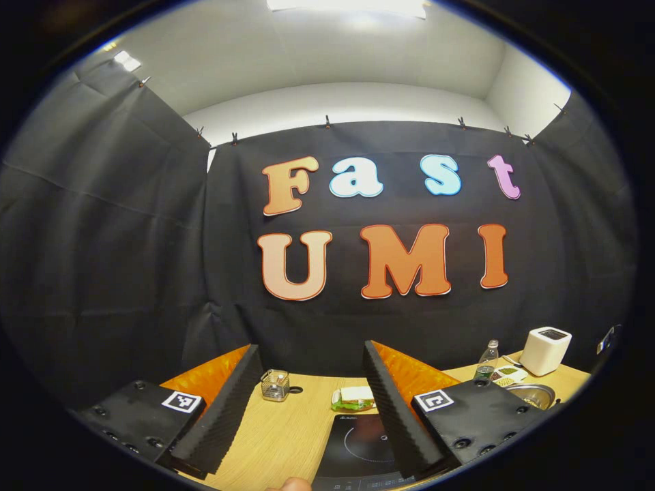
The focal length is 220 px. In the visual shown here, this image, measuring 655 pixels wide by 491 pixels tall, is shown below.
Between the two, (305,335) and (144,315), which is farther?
(305,335)

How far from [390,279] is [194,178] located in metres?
0.994

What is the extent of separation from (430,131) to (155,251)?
1.379 m

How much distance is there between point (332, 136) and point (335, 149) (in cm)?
11.5

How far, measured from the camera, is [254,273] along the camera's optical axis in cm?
90.4

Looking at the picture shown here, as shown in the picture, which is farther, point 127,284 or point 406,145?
point 406,145

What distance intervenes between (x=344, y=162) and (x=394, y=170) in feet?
0.770

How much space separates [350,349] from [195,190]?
1037 mm

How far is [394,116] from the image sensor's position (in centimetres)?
104.8

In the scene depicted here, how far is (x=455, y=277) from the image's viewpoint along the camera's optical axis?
2.499ft

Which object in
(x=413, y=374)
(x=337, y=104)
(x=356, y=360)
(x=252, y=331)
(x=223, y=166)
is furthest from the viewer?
(x=337, y=104)

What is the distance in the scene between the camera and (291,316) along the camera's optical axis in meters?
0.837

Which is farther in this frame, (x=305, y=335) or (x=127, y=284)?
(x=305, y=335)

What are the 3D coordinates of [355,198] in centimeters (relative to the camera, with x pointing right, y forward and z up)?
(11.8, 89.5, 22.6)

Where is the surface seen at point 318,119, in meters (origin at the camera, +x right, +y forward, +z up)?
(-0.031, 1.065, 0.824)

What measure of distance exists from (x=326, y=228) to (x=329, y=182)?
24.3 centimetres

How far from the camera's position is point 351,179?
0.918 m

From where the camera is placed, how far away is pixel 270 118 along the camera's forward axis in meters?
1.364

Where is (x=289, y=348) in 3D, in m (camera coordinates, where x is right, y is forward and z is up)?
(-0.151, 0.815, -0.491)

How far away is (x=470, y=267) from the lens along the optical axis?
75.7 cm

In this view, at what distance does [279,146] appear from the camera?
1.034 metres

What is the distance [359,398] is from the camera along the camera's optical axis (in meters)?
0.469

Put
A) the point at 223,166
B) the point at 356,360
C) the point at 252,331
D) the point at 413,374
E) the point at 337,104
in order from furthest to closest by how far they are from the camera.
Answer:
1. the point at 337,104
2. the point at 223,166
3. the point at 252,331
4. the point at 356,360
5. the point at 413,374
